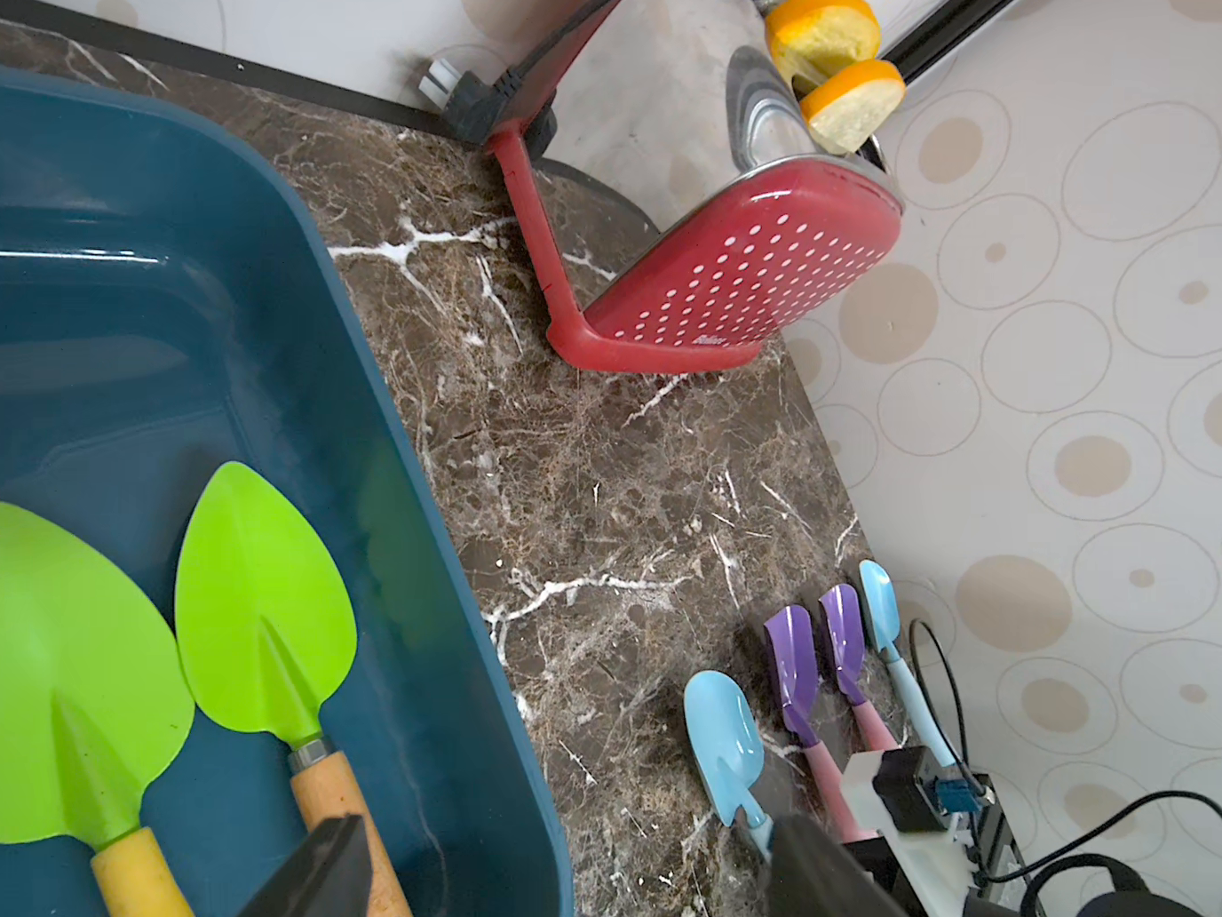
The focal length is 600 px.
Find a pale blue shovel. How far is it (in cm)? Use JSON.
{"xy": [729, 753], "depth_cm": 41.5}
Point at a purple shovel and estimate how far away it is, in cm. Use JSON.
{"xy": [789, 626], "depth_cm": 49.0}
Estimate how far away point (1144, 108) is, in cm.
53.2
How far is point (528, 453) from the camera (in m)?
0.394
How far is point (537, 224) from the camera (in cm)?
41.4
